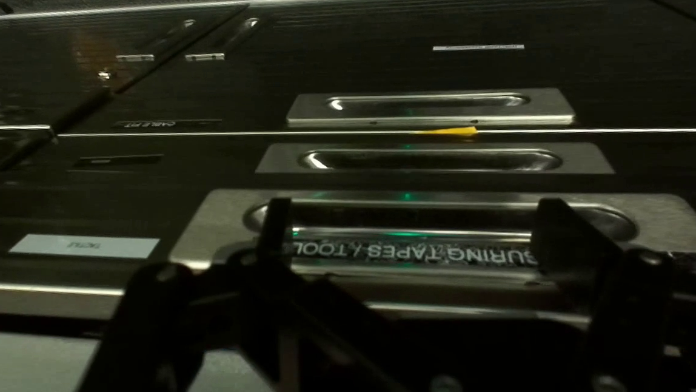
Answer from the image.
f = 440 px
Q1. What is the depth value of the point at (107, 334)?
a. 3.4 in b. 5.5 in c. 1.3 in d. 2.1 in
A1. a

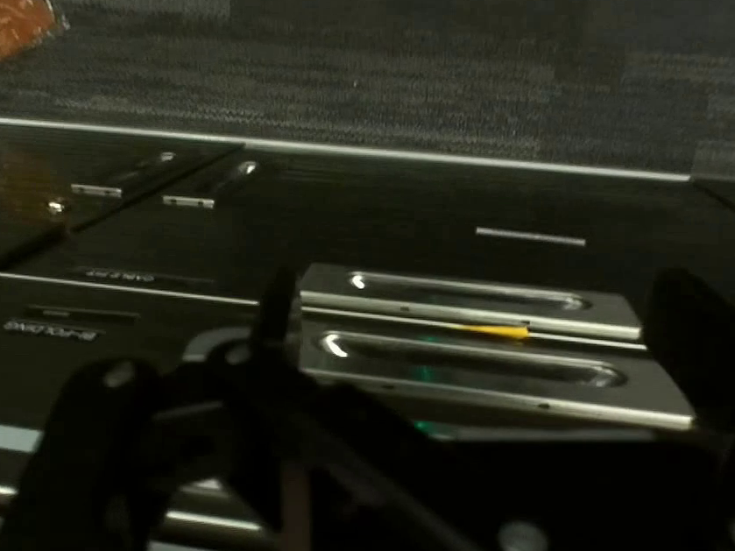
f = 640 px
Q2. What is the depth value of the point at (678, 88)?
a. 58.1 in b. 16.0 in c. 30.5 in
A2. c

